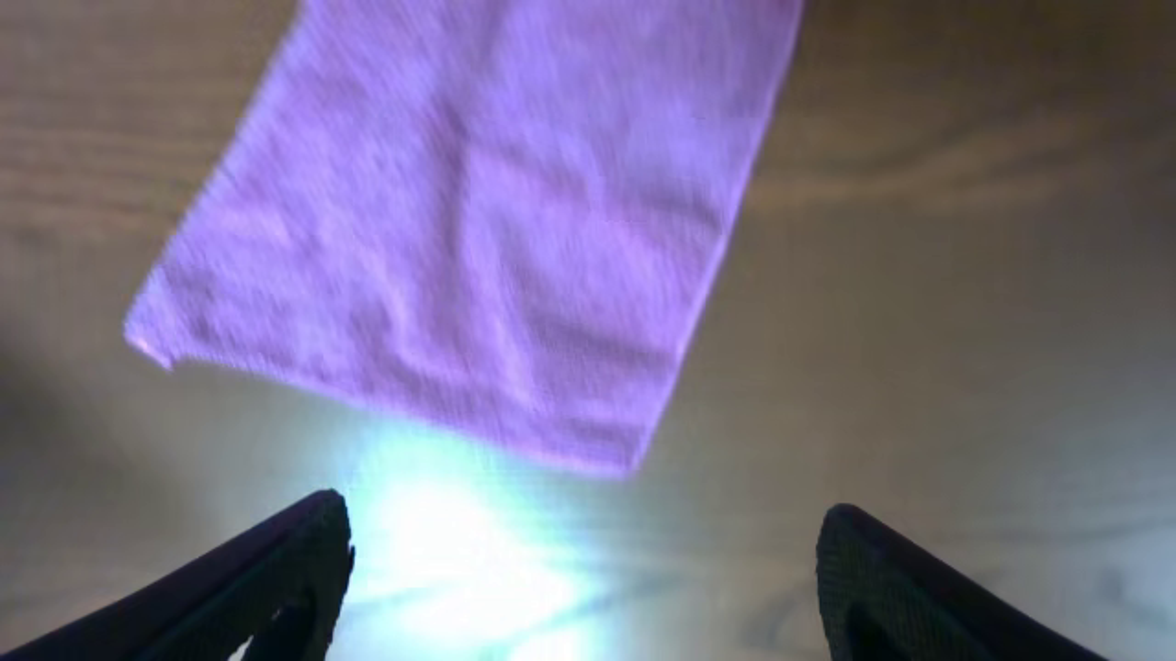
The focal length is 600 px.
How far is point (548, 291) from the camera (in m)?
0.280
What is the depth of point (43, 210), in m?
0.286
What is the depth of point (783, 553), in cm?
29.5
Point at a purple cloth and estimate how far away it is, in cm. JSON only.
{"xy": [443, 256], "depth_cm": 27.9}
